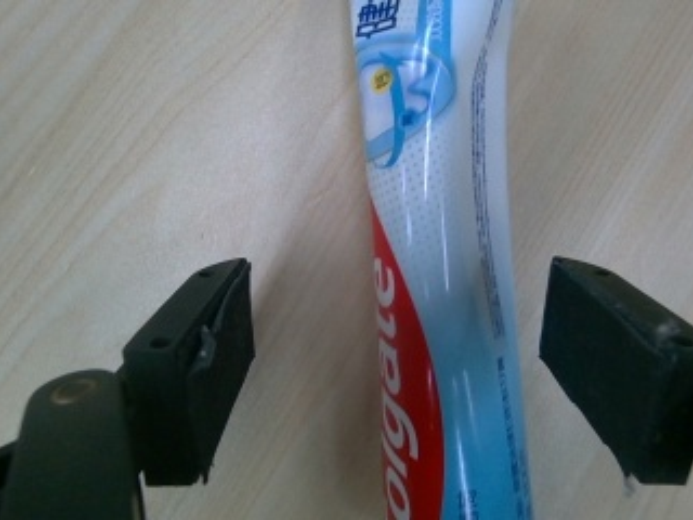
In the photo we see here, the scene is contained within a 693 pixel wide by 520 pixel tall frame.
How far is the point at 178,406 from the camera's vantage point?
2.66 inches

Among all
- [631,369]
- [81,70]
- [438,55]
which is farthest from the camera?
[81,70]

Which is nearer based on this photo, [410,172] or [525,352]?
[410,172]

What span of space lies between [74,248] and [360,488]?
10.4 cm

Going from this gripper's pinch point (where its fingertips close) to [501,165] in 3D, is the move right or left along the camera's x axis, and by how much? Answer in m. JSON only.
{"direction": "right", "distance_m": 0.025}

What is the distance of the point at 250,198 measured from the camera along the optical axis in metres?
0.133

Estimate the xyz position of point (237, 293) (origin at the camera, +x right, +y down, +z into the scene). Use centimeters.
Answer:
(-2.1, 0.6, 9.0)

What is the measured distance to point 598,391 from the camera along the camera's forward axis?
8.2cm

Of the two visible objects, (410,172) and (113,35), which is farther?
(113,35)

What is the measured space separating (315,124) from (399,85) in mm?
38

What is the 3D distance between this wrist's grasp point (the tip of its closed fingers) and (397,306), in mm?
10

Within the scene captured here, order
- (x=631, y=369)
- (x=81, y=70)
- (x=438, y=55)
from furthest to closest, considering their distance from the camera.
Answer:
(x=81, y=70) → (x=438, y=55) → (x=631, y=369)

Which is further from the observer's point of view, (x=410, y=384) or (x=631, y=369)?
(x=410, y=384)

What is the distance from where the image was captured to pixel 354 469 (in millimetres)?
136

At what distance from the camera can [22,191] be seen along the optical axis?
126mm

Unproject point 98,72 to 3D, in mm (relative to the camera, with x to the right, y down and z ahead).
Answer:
(-68, -51, 128)

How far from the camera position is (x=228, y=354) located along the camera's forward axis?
0.086 meters

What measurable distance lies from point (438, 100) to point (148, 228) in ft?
0.274

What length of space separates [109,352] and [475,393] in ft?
0.316

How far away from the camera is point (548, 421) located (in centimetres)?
14.2

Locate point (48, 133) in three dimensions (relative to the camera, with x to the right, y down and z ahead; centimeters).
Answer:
(-8.0, -3.4, 12.7)

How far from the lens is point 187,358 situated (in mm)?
70

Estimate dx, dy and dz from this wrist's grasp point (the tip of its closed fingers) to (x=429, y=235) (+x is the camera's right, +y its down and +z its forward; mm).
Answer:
(7, -13, -11)

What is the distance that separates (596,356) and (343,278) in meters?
0.071

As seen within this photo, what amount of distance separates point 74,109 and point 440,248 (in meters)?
0.105

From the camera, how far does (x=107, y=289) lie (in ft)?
0.421

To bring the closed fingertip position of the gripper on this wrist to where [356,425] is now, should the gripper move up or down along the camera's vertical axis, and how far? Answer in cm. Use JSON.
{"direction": "down", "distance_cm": 4.0}
